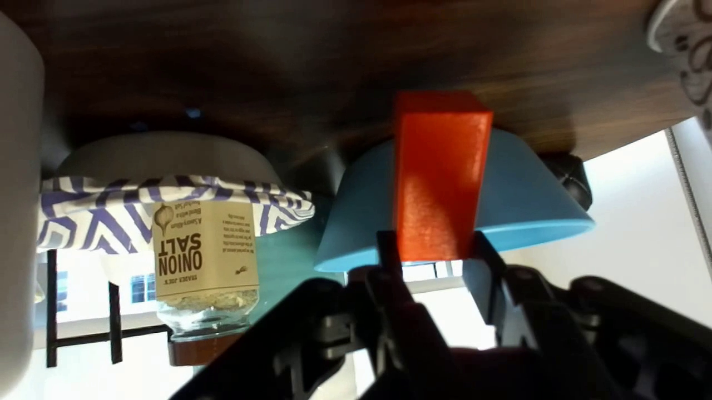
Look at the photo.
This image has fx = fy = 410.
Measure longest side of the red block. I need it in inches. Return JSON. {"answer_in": 2.6}
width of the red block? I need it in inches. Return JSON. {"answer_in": 1.3}
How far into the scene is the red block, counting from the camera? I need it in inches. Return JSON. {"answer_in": 5.5}
